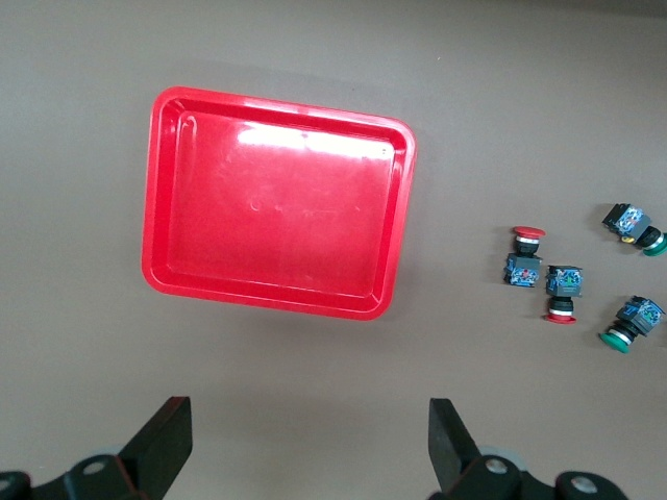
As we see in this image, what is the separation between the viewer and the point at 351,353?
0.580 m

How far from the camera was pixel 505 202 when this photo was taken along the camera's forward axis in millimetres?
548

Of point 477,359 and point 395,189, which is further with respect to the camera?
point 477,359

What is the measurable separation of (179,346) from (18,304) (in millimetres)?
232

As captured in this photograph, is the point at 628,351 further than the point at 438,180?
Yes

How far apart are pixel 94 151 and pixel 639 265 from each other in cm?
76.4

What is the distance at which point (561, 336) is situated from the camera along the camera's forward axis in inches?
22.87

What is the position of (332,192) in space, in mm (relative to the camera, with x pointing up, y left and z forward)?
(83, 5, 541)

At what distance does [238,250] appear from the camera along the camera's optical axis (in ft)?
1.812

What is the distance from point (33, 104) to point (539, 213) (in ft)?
2.247

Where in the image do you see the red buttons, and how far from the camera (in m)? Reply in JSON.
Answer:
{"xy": [523, 257], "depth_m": 0.534}

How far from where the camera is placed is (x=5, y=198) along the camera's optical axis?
53.8 cm

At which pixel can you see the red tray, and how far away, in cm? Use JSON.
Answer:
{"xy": [155, 208], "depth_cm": 51.8}

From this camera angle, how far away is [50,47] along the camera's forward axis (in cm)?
50.8

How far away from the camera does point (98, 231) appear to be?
0.547 metres

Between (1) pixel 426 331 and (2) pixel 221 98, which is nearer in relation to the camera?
(2) pixel 221 98

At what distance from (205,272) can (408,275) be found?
28.0 centimetres

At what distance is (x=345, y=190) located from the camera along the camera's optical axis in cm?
54.1

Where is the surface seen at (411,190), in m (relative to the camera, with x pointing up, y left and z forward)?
(0.087, -0.100, 0.543)
